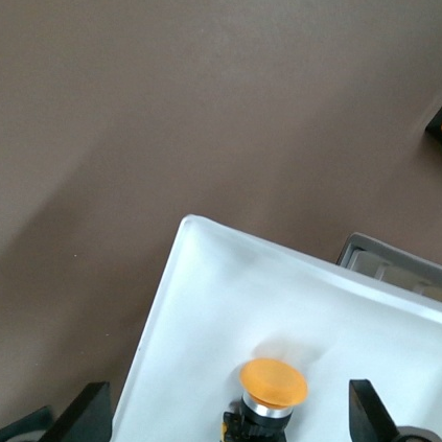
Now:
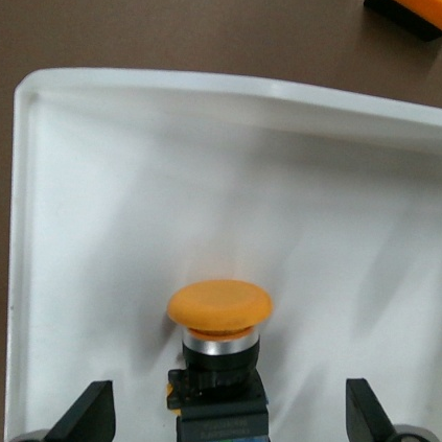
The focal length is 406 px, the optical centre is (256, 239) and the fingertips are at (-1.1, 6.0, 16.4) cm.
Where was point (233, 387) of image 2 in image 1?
[268, 438]
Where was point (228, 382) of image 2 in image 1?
[267, 435]
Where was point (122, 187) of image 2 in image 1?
[226, 284]
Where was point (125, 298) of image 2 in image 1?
[212, 353]
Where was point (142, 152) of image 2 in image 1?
[245, 268]
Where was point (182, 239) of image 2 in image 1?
[256, 326]
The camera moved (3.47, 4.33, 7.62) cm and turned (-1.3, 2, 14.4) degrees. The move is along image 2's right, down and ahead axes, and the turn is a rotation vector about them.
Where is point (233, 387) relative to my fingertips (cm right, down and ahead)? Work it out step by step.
Same point in image 1: (268, 438)
Lens distortion: small
With the camera's turn undone = (268, 438) rotated by (1.3, -2, -14.4) degrees = (301, 419)
Parallax in x = 301 - 233 = 68 px
Pixels from centre = 301 - 256 = 45 px
Depth = (focal length * move right - pixels from centre * move ahead) / parallax = (406 * 3.47 - 45 * 7.62) / 68 = (1408.82 - 342.9) / 68 = 1065.92 / 68 = 15.7 cm
Right of the camera = (x - centre x) * depth / focal length = (233 - 256) * 15.7 / 406 = -0.9 cm
Down from the camera = (y - centre y) * depth / focal length = (387 - 239) * 15.7 / 406 = 5.7 cm
From the fingertips = (right, down, depth) - fingertips = (-0.9, 5.7, 15.7) - (-1.1, 6.0, 16.4) = (0.2, -0.3, -0.7) cm
Between the fingers? yes
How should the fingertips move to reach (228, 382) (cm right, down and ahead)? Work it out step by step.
Same point in image 1: (267, 435)
Lens distortion: small
With the camera's turn undone = (267, 435) rotated by (1.3, -2, -14.4) degrees = (300, 416)
Parallax in x = 300 - 228 = 72 px
Pixels from centre = 300 - 256 = 44 px
Depth = (focal length * move right - pixels from centre * move ahead) / parallax = (406 * 3.47 - 44 * 7.62) / 72 = (1408.82 - 335.28) / 72 = 1073.54 / 72 = 14.9 cm
Right of the camera = (x - centre x) * depth / focal length = (228 - 256) * 14.9 / 406 = -1.0 cm
Down from the camera = (y - centre y) * depth / focal length = (382 - 239) * 14.9 / 406 = 5.2 cm
From the fingertips = (right, down, depth) - fingertips = (-1.0, 5.2, 14.9) - (-1.1, 6.0, 16.4) = (0.1, -0.8, -1.5) cm
Between the fingers? yes
